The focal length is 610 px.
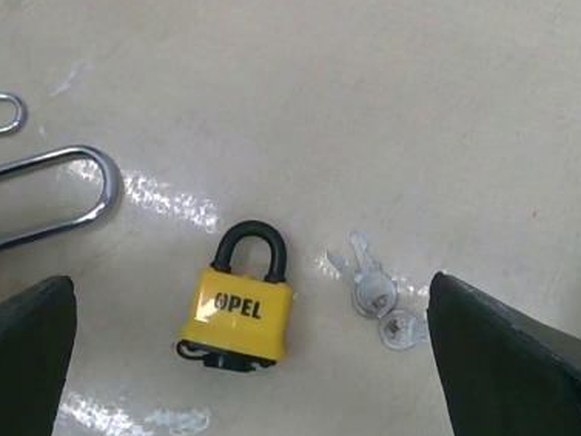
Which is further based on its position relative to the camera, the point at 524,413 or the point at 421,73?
the point at 421,73

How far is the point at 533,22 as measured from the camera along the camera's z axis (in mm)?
303

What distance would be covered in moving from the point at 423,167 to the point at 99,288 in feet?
0.573

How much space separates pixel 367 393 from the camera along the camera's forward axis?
0.290 meters

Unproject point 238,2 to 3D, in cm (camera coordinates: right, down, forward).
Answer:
(-2.8, -11.4, 31.9)

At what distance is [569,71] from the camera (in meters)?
0.298

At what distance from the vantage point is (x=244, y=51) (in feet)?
1.035

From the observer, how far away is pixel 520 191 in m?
0.294

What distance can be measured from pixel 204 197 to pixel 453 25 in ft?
0.499

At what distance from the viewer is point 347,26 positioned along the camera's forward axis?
1.022 ft

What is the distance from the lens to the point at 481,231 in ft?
0.963

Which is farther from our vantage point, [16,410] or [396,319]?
[396,319]

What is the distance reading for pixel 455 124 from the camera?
30.1cm

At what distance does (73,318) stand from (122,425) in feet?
0.578

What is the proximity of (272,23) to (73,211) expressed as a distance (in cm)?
14.4

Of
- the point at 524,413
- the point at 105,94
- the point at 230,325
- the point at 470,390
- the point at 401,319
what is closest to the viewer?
the point at 524,413

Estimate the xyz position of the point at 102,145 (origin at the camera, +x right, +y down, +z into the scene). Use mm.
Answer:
(-100, -39, 317)

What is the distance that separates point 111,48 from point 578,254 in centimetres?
25.8

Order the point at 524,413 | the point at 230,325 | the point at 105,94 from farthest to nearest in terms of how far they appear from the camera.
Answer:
the point at 105,94, the point at 230,325, the point at 524,413

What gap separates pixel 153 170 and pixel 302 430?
150mm

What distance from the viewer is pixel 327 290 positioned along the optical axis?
0.297 metres

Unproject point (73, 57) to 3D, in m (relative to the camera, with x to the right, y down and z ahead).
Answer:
(-0.119, -0.088, 0.325)

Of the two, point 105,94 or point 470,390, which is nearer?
point 470,390
